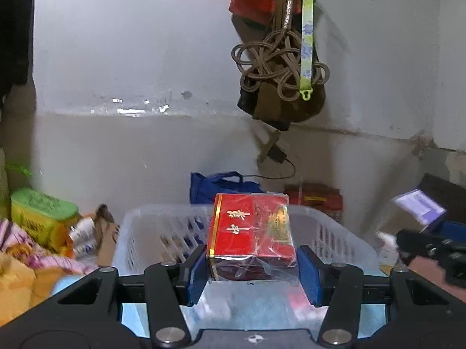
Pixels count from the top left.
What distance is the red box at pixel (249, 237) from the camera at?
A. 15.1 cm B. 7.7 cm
A.
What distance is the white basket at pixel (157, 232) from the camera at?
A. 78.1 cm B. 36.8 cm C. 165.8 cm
B.
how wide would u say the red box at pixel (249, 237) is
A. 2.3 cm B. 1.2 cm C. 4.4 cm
C.
